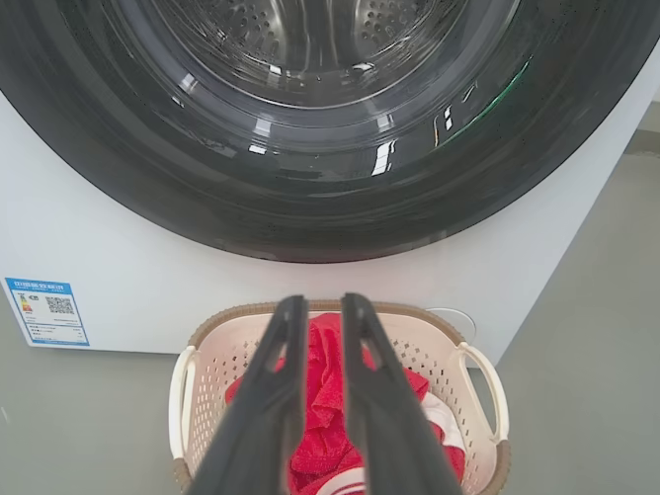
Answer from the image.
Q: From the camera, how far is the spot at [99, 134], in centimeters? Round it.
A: Its depth is about 36 centimeters.
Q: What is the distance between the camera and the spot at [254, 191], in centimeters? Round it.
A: Roughly 41 centimeters from the viewpoint.
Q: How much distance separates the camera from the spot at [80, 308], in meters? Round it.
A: 0.53 meters from the camera.
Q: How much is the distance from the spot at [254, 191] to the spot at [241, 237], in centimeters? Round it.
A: 5 centimeters
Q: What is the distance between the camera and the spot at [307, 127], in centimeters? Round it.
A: I'd estimate 42 centimeters.
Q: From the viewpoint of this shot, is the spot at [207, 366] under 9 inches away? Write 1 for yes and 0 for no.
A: 0
